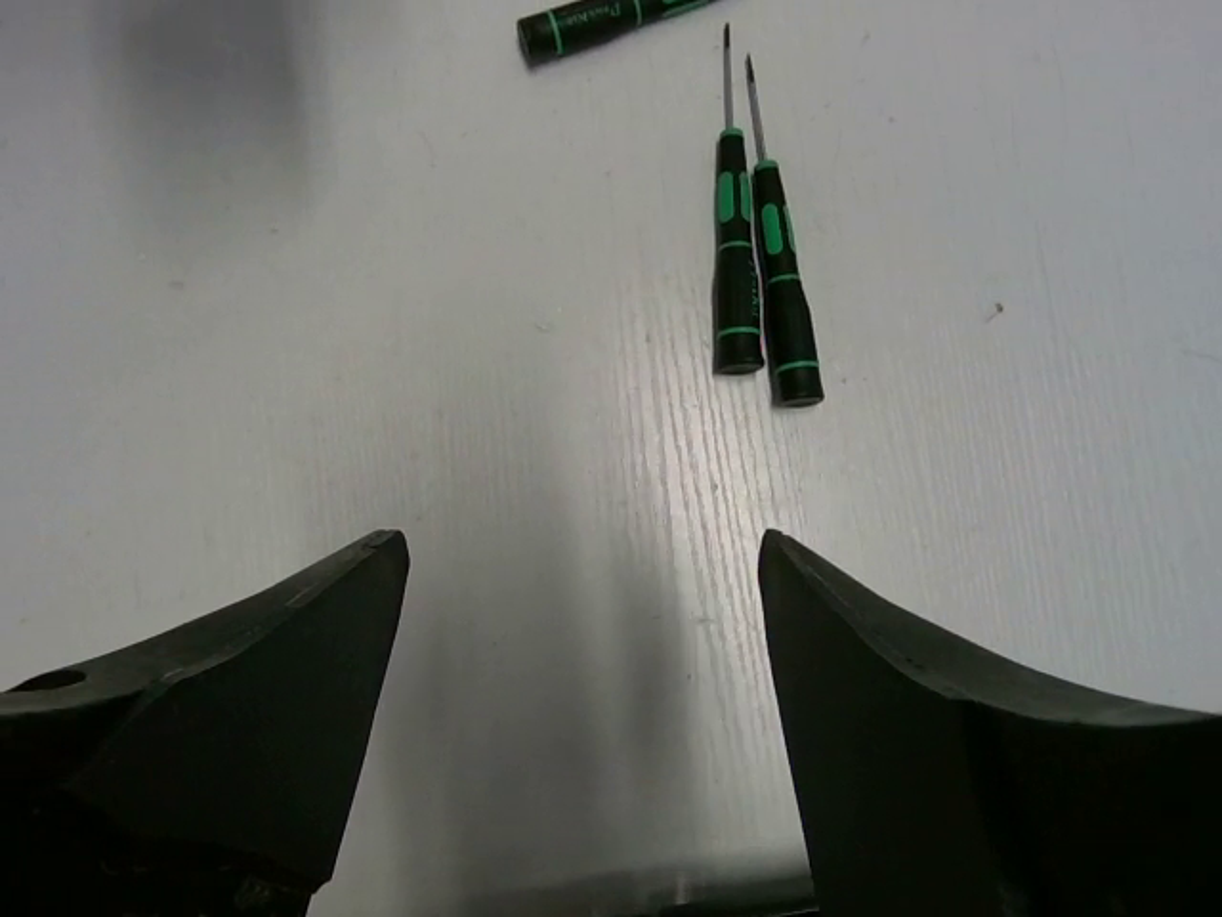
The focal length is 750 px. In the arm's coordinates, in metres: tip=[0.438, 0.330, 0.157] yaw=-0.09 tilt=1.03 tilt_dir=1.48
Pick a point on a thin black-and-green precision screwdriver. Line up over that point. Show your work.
Thin black-and-green precision screwdriver: at (795, 373)
Where the gripper would land: (594, 564)
Offset right in the picture: about 0.074 m
Offset up in the picture: about 0.070 m
Picture right, in the arm's axes = (cos(yaw), sin(yaw)) = (cos(-0.09), sin(-0.09)) = (0.996, -0.090)
Picture up, in the arm's axes = (-sin(yaw), cos(yaw)) = (0.090, 0.996)
Move = offset right * picture right + offset up * picture up = 0.074 * (0.996, -0.090) + 0.070 * (0.090, 0.996) = (0.080, 0.063) m
Goal = tip + move = (0.438, 0.330) + (0.080, 0.063) = (0.518, 0.393) m
Length of the move = sqrt(0.080^2 + 0.063^2) = 0.102 m
Lined up to begin with (within 0.02 m)? 0.102 >= 0.02, so no
